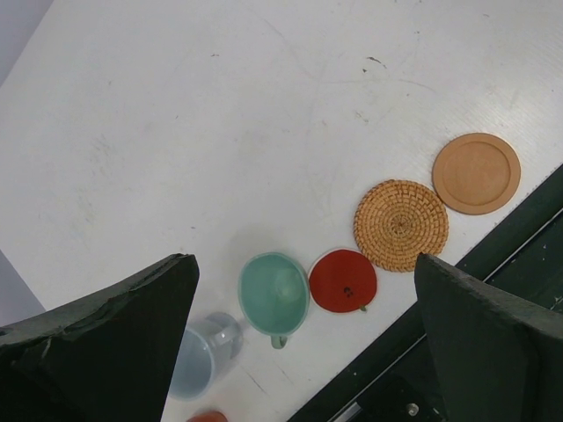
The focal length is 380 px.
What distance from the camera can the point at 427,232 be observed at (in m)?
0.43

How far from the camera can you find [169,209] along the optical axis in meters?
0.56

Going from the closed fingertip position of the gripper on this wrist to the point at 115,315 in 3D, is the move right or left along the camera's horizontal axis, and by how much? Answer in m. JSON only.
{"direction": "left", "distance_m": 0.047}

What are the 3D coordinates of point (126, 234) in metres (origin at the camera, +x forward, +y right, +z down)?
(0.583, -0.230, 0.035)

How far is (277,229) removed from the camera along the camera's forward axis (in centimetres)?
49.7

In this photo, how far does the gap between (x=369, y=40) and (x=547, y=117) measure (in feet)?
0.71

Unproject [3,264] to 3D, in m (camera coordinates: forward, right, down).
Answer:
(0.681, -0.478, 0.092)

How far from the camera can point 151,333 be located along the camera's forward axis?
0.367 feet

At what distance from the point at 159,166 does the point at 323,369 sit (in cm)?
35.8

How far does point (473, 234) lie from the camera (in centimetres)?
41.3

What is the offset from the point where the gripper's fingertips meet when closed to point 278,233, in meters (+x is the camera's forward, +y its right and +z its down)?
(0.348, -0.012, 0.009)

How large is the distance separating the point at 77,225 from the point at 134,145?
6.41 inches

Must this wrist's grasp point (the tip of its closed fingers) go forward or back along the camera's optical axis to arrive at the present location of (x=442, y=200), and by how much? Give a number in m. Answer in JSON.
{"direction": "forward", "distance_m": 0.271}

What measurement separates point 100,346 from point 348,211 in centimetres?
39.9

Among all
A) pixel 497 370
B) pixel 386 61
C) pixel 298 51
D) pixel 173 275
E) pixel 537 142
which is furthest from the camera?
pixel 298 51

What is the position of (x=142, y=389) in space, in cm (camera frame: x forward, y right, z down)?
(10.5, -3.8, 4.9)

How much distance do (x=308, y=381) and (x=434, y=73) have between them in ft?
1.33

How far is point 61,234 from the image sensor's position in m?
0.63

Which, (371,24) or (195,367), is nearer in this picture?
(371,24)

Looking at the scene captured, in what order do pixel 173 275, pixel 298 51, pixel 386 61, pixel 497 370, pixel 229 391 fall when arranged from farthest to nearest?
pixel 229 391 → pixel 298 51 → pixel 386 61 → pixel 173 275 → pixel 497 370

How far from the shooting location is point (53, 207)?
635mm

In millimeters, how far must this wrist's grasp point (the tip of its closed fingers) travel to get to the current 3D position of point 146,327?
63

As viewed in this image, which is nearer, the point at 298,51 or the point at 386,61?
the point at 386,61

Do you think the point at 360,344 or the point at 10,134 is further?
the point at 10,134

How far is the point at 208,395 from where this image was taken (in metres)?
0.54

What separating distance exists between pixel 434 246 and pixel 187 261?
349 millimetres

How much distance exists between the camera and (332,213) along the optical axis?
1.545 ft
